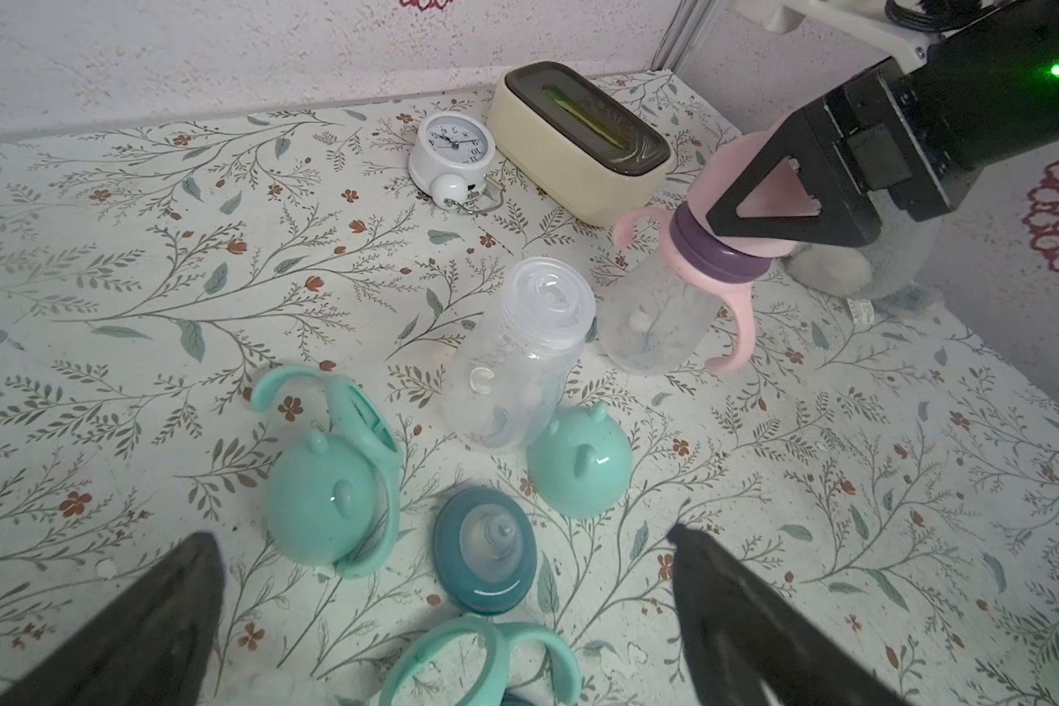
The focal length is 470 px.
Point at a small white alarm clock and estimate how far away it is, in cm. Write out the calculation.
Location: (456, 147)
Endpoints: (435, 203), (465, 115)
Span in the image = √((465 - 435)² + (203 - 115)²) = 93 px
Physical span ≈ 9.4 cm
Distance = focal length · physical span / span in the image = 470 · 9.4 / 93 = 47.5 cm
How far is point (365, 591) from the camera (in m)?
0.276
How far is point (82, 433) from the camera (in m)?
0.295
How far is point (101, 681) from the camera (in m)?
0.064
